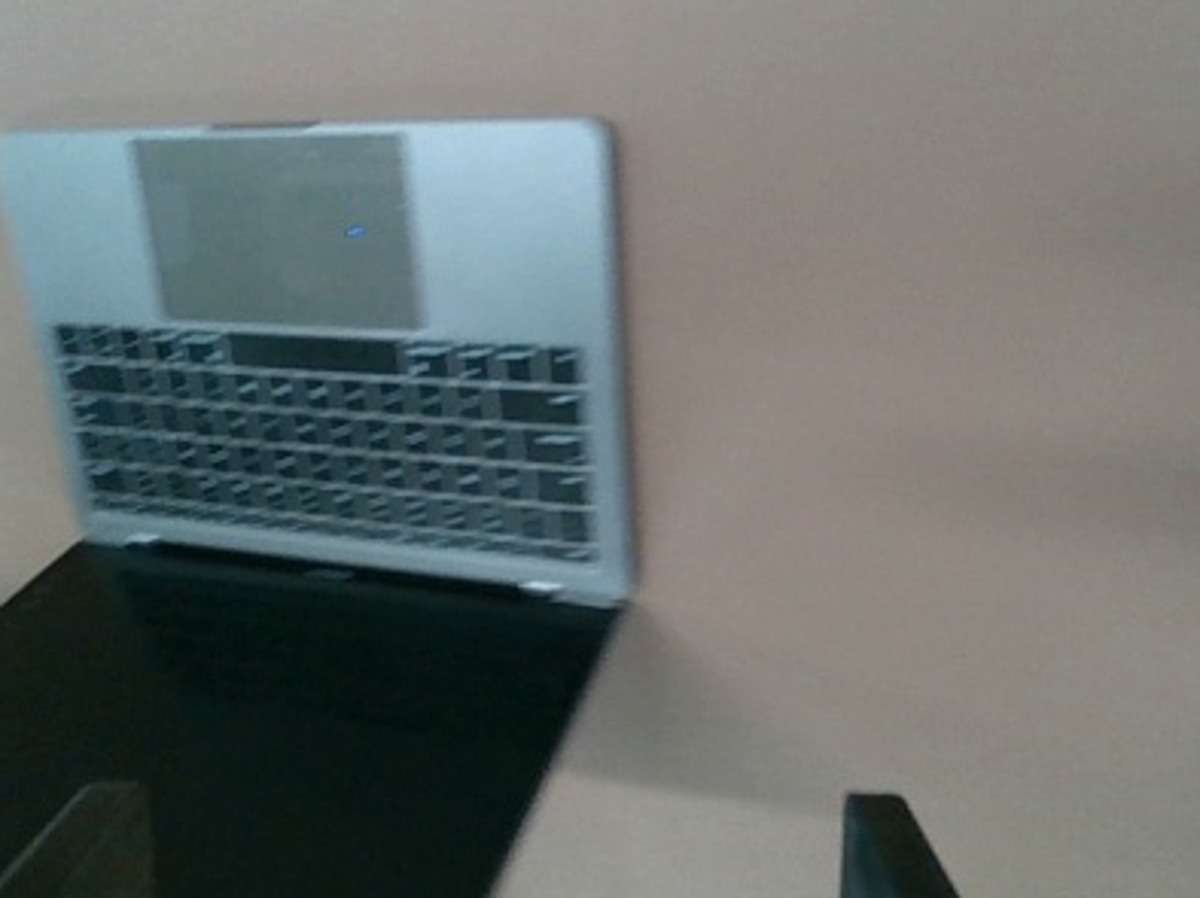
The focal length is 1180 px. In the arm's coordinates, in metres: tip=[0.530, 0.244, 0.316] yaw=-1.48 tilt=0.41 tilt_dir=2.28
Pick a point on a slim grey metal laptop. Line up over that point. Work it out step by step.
Slim grey metal laptop: pixel (327, 345)
Going straight down, the gripper lands at: (825, 270)
Error right in the picture ≈ -0.215 m
Error up in the picture ≈ -0.047 m
Picture right, in the arm's axes = (cos(yaw), sin(yaw)) = (cos(-1.48), sin(-1.48)) = (0.091, -0.996)
Picture up, in the arm's axes = (-sin(yaw), cos(yaw)) = (0.996, 0.091)
Move = error right × picture right + error up × picture up = -0.215 × (0.091, -0.996) + (-0.047) × (0.996, 0.091) = (-0.066, 0.210) m
New position = tip + move = (0.530, 0.244) + (-0.066, 0.210) = (0.464, 0.454) m
Distance to move = √((-0.066)² + 0.210²) = 0.220 m
Lined up to begin with (within 0.02 m)? 0.220 ≥ 0.02, so no
